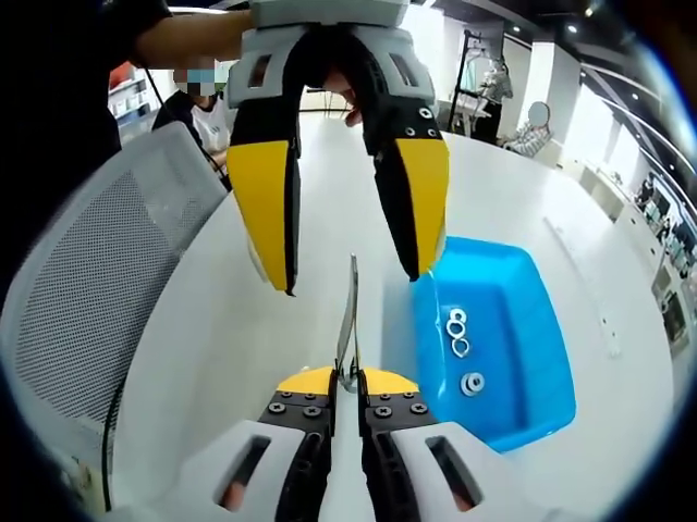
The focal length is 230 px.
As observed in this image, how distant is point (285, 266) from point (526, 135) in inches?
83.86

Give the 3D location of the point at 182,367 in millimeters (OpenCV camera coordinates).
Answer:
(-143, 87, 145)

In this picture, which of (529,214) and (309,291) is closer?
(309,291)

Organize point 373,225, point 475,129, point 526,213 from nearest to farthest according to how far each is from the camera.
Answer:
point 373,225
point 526,213
point 475,129

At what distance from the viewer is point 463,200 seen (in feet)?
1.068

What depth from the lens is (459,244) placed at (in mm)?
181

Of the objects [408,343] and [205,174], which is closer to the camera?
[408,343]

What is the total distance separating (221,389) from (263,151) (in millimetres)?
169

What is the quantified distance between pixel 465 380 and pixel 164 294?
302mm

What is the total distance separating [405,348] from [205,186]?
13.48 inches

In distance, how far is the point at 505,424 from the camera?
119 millimetres

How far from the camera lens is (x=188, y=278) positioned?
20.7cm

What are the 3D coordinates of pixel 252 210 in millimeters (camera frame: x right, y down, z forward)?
(-28, -16, 61)

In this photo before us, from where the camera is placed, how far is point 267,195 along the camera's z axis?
0.061 m

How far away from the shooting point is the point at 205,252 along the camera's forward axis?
23.3cm

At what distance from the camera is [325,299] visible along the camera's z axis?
7.89 inches

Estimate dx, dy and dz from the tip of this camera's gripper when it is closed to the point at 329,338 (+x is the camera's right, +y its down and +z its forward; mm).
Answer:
(-20, -4, 50)

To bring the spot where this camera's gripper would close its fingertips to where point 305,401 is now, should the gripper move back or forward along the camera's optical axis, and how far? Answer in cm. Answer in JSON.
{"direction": "back", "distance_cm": 5.0}

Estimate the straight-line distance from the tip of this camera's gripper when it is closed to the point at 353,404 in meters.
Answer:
0.040

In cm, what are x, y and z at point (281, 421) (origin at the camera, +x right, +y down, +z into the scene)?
(-2.2, 5.1, 6.1)

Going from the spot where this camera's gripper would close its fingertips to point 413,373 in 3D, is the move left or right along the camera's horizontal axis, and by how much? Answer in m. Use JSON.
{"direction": "right", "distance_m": 0.044}

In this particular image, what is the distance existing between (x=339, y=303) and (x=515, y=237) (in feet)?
0.900

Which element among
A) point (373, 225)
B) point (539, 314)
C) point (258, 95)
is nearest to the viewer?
point (258, 95)

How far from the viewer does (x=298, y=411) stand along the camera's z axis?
6.9cm

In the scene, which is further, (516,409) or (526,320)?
(526,320)

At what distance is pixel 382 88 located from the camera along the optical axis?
69 millimetres

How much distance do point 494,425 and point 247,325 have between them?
8.72 inches
